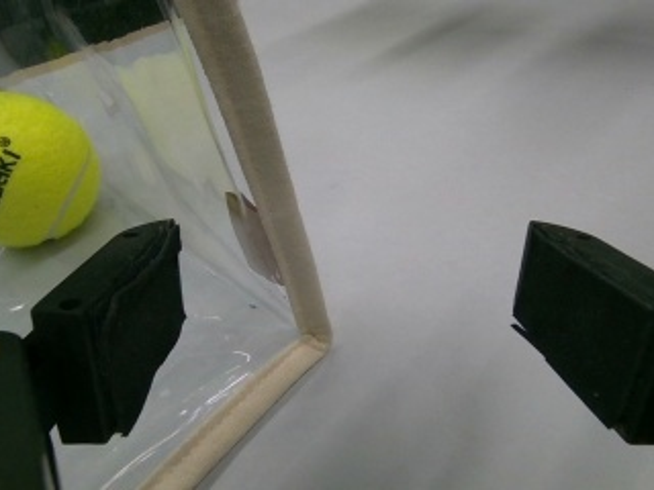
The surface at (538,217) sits 202 mm from the camera.
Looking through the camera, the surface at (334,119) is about 277 mm away.
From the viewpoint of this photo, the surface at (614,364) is 74 mm away.
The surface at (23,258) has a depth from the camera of 203 mm.
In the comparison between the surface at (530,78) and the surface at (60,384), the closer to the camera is the surface at (60,384).
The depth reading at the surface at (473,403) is 141 mm.
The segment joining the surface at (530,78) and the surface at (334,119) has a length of 140 mm.
